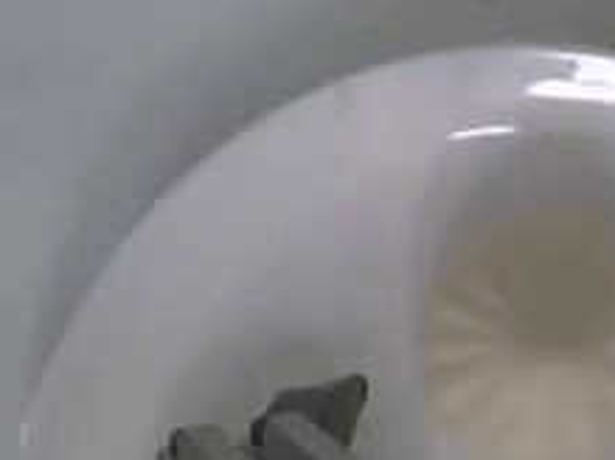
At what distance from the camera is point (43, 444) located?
0.309 metres

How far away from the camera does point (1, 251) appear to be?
33.4cm

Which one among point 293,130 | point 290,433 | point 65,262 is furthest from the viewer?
point 65,262

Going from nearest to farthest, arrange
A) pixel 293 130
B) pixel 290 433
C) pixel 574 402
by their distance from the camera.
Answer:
pixel 290 433 → pixel 574 402 → pixel 293 130

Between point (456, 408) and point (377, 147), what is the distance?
8.6cm

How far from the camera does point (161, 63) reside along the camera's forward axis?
32.7 centimetres

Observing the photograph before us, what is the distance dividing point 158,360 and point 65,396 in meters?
0.028

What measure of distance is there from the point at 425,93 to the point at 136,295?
0.110m

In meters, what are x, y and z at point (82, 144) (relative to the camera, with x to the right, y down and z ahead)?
(-0.072, -0.029, 0.330)

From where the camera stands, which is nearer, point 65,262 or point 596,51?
point 596,51

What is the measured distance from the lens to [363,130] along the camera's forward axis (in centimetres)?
29.7

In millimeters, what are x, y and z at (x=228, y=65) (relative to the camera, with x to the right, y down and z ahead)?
(-25, -55, 324)

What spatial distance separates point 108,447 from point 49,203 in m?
0.082

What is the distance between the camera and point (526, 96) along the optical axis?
28.9cm

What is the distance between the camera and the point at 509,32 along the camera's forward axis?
0.310 meters

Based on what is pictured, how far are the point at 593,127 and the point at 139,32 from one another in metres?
0.156

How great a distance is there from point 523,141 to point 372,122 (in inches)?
1.94

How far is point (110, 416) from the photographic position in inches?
12.30

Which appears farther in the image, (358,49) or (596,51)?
(358,49)

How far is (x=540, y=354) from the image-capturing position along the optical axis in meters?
0.268

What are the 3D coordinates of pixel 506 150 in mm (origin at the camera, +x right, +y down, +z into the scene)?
(65, -26, 295)

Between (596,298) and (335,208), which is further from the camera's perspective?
(335,208)

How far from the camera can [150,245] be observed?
0.304 meters
